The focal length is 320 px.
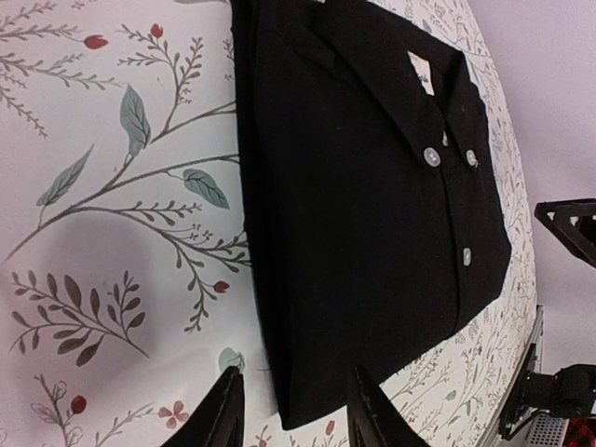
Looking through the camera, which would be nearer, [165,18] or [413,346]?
[165,18]

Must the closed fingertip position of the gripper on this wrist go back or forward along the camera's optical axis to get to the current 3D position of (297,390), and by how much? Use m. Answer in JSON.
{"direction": "forward", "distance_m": 0.029}

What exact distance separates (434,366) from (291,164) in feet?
0.669

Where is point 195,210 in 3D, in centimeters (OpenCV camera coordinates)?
(-3.9, -0.3, 12.0)

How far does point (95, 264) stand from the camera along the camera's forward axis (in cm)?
9.5

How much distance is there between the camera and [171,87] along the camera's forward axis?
117 mm

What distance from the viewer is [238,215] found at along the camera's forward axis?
0.433 feet

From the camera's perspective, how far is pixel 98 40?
9.7 cm

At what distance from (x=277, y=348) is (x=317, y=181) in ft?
0.252

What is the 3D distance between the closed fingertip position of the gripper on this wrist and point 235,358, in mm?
40

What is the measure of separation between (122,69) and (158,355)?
0.369ft

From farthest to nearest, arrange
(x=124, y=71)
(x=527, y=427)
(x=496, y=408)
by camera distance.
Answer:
(x=527, y=427) → (x=496, y=408) → (x=124, y=71)

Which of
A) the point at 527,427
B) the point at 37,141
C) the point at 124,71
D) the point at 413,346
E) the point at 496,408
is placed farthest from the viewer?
the point at 527,427

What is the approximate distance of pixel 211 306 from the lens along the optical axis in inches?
4.75

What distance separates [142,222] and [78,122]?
4.5 cm

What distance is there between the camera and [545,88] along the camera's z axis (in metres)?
0.409

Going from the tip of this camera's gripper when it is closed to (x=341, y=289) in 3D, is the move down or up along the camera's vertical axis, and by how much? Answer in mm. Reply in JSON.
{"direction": "up", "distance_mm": 21}

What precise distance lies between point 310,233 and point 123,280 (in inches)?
2.97

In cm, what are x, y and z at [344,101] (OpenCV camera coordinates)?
(2.4, -5.7, 14.5)

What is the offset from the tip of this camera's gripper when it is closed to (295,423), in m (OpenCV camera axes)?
(0.000, 0.044, 0.034)

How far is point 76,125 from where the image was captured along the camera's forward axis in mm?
93

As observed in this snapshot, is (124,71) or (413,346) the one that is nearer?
(124,71)

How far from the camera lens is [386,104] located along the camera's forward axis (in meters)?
0.156

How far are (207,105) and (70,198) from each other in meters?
0.068

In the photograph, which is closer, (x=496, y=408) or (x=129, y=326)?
(x=129, y=326)

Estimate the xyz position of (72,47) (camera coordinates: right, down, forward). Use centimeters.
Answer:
(-8.8, -6.8, 9.1)

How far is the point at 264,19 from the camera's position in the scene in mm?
124
